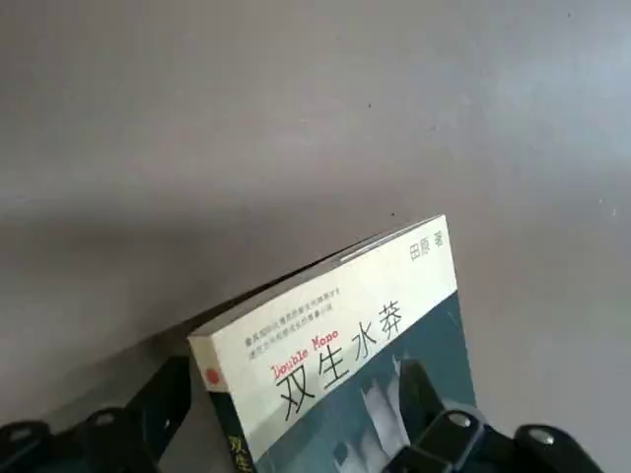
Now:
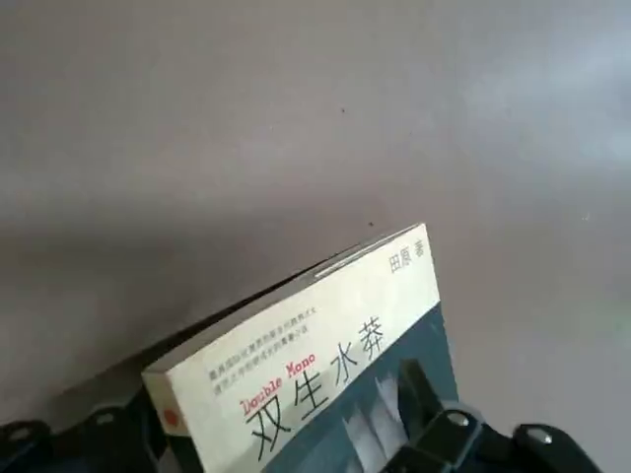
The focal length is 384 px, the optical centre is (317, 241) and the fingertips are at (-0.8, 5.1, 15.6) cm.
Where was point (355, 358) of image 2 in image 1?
[374, 337]
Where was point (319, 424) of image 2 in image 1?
[339, 393]
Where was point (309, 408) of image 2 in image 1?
[331, 378]
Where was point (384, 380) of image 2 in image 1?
[400, 359]
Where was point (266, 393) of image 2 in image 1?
[294, 362]
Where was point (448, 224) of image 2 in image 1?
[467, 216]
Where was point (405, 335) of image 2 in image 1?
[423, 319]
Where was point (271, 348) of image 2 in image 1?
[299, 322]
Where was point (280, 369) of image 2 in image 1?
[307, 341]
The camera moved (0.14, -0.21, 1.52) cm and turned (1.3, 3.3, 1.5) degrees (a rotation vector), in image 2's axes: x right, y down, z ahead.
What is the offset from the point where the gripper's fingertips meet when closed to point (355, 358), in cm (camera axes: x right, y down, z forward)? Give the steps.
In image 1: (374, 337)
Lens distortion: small
Without the rotation = (374, 337) rotated by (-1.3, -3.3, -1.5) degrees = (354, 344)
Parallax in y = 344 - 358 = -14 px
Pixels from centre = 344 - 241 = 103 px
Depth = (focal length * move down - pixels from centre * move ahead) / parallax = (384 * (-0.21) - 103 * 1.52) / (-14) = (-80.64 - 156.56) / (-14) = -237.2 / (-14) = 16.9 cm
Right of the camera = (x - centre x) * depth / focal length = (355 - 317) * 16.9 / 384 = 1.7 cm
Down from the camera = (y - centre y) * depth / focal length = (358 - 241) * 16.9 / 384 = 5.1 cm
Offset = (right, down, depth) - fingertips = (1.7, 5.1, 16.9) - (-0.8, 5.1, 15.6) = (2.5, 0.0, 1.3) cm
Would the fingertips close on that exact spot? maybe
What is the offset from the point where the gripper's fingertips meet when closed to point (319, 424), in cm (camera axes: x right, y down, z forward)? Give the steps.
In image 1: (339, 393)
Lens distortion: small
Without the rotation = (339, 393) rotated by (-1.3, -3.3, -1.5) degrees = (321, 403)
Parallax in y = 403 - 424 = -21 px
Pixels from centre = 403 - 241 = 162 px
Depth = (focal length * move down - pixels from centre * move ahead) / parallax = (384 * (-0.21) - 162 * 1.52) / (-21) = (-80.64 - 246.24) / (-21) = -326.88 / (-21) = 15.6 cm
Right of the camera = (x - centre x) * depth / focal length = (319 - 317) * 15.6 / 384 = 0.1 cm
Down from the camera = (y - centre y) * depth / focal length = (424 - 241) * 15.6 / 384 = 7.4 cm
Offset = (right, down, depth) - fingertips = (0.1, 7.4, 15.6) - (-0.8, 5.1, 15.6) = (0.9, 2.3, 0.0) cm
Would the fingertips close on that exact spot? no
